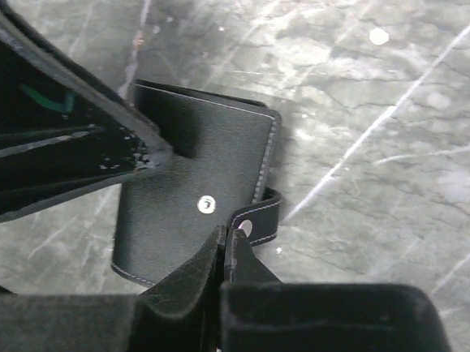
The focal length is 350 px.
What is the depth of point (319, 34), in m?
0.167
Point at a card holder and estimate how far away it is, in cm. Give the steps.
Position in the image: (209, 192)
Opposite edges: (133, 181), (280, 201)
Size in pixels = sqrt((280 - 133)^2 + (201 - 181)^2) = 148 px
Physical size ≈ 7.7 cm
Depth = focal length * physical size / size in pixels = 350 * 7.7 / 148 = 18.2 cm
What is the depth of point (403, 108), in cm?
16.3
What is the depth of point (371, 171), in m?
0.172
